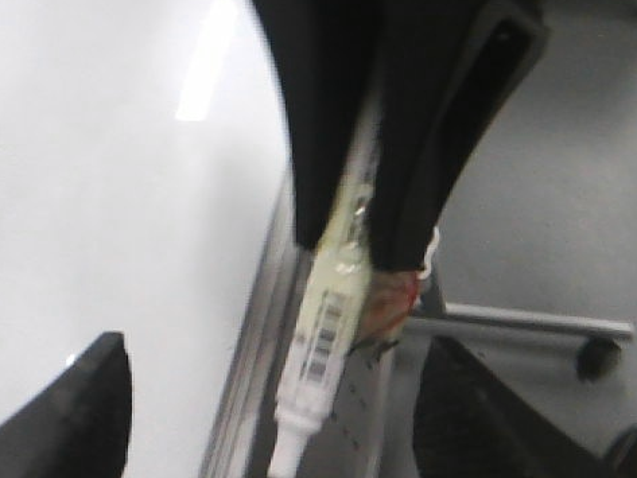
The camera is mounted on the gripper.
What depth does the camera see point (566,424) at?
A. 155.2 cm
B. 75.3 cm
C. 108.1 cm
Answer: C
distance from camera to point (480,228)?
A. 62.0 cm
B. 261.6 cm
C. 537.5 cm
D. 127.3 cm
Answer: D
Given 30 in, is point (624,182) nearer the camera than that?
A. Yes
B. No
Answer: B
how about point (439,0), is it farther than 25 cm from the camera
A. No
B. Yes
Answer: A
